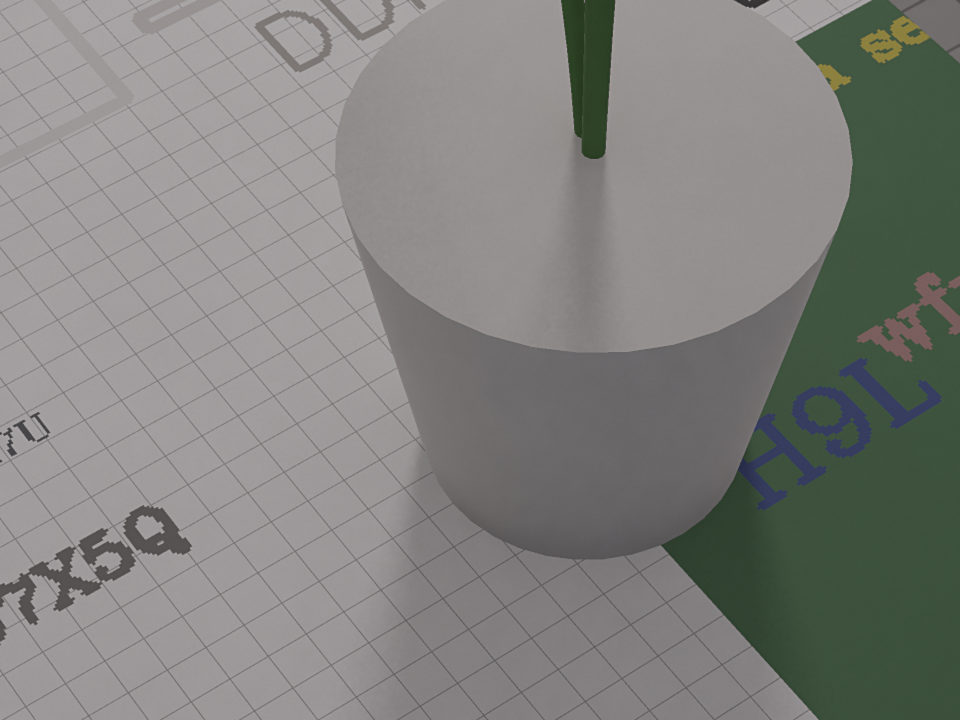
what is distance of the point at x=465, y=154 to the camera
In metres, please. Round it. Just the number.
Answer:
0.48
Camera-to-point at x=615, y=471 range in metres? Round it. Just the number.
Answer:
0.49
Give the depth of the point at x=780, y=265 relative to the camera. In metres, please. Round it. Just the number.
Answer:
0.47
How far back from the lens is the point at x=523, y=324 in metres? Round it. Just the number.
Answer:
0.46
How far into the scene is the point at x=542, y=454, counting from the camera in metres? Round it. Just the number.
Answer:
0.49
